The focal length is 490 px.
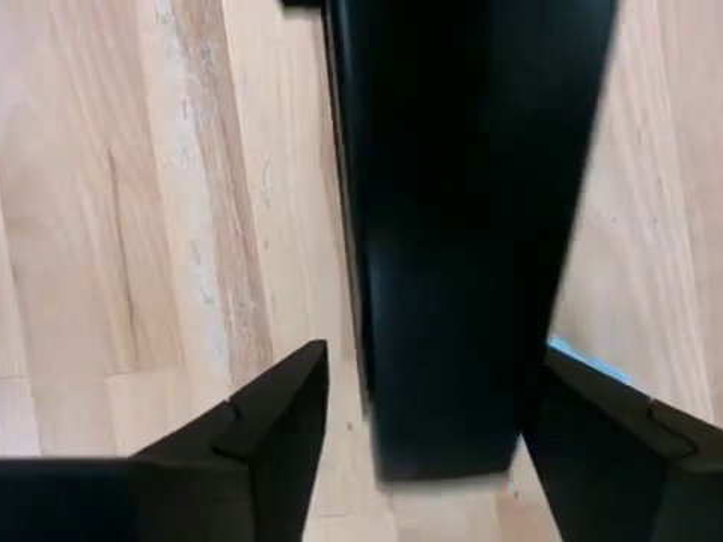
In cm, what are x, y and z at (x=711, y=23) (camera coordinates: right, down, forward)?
(14.0, -9.9, 19.2)

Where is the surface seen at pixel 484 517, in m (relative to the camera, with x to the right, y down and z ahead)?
(0.055, 0.110, 0.216)

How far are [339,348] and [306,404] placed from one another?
14.5cm

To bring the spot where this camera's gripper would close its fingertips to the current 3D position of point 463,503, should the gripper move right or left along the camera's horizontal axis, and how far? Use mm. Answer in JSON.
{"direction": "right", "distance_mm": 33}

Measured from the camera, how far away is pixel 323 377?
3.69 inches

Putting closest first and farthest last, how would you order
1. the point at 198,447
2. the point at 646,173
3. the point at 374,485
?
the point at 198,447 < the point at 646,173 < the point at 374,485

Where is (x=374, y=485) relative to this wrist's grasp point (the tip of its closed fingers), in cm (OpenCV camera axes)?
(-0.7, 8.0, 11.7)

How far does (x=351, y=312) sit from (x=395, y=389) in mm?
147

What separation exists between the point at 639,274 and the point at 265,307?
0.543ft

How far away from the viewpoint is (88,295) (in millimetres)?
254

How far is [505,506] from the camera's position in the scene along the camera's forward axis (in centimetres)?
21.4

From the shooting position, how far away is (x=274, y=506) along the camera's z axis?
0.221ft

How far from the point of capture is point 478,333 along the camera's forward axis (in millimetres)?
72

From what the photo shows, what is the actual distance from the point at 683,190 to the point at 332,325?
0.524 feet

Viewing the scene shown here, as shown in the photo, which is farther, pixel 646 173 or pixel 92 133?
pixel 92 133

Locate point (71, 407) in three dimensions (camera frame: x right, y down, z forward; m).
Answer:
(-0.153, 0.072, 0.258)

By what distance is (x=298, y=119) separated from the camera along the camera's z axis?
22.8 centimetres

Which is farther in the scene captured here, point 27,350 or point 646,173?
point 27,350

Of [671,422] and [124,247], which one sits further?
[124,247]

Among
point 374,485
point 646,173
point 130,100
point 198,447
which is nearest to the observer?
point 198,447

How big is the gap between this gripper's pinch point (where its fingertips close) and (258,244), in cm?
14.3

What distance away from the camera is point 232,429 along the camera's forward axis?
0.065 meters

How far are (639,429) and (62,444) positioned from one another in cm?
28.6

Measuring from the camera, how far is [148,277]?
0.808 feet

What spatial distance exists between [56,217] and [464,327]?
0.257 m

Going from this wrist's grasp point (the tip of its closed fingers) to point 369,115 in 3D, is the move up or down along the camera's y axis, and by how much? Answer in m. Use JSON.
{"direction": "up", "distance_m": 0.037}

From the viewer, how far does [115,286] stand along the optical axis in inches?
9.86
